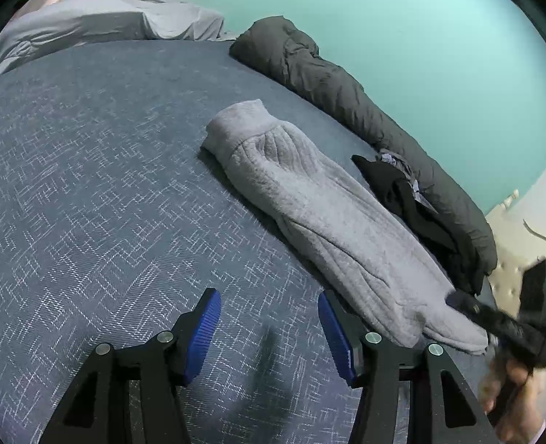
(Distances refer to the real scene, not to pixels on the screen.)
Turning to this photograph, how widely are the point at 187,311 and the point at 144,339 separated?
0.037 meters

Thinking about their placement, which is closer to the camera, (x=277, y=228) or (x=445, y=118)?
(x=277, y=228)

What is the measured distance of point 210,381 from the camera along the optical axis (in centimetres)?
11.3

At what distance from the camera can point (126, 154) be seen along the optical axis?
180 millimetres

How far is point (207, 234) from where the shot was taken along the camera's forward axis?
18.2cm

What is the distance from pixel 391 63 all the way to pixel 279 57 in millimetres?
640

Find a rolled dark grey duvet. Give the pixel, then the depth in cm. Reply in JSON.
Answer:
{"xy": [340, 82], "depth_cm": 66.5}

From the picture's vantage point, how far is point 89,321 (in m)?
0.089

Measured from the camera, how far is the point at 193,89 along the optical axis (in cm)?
34.7

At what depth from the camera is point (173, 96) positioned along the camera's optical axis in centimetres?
29.5

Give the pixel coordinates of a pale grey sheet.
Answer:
[103,17]

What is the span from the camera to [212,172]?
0.230m

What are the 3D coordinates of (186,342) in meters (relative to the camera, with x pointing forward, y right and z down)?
(0.071, -0.032, 0.045)

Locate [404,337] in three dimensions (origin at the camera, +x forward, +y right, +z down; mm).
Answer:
(203, 154, 131)

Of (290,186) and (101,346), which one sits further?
(290,186)

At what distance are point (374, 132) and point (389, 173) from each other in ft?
1.138

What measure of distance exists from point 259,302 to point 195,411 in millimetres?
101

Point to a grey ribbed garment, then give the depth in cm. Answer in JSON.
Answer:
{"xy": [322, 222], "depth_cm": 21.9}

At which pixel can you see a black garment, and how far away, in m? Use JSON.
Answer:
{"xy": [406, 200], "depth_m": 0.486}

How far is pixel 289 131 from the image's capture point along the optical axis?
26.0 centimetres

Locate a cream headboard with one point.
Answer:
(515, 240)

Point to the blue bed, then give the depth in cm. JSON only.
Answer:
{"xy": [85, 166], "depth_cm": 14.4}

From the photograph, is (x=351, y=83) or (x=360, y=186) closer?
(x=360, y=186)
